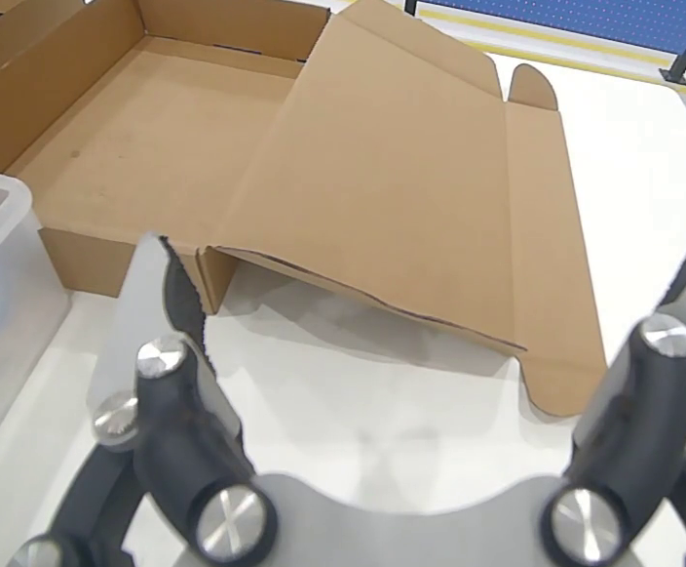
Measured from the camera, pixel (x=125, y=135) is 41.4 cm away.
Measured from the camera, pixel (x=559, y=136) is 44.3 cm away.
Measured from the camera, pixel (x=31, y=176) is 38.4 cm away.
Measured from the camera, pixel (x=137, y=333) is 9.9 cm away.
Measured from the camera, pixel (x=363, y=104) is 37.7 cm away.
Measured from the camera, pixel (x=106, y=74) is 46.3 cm away.
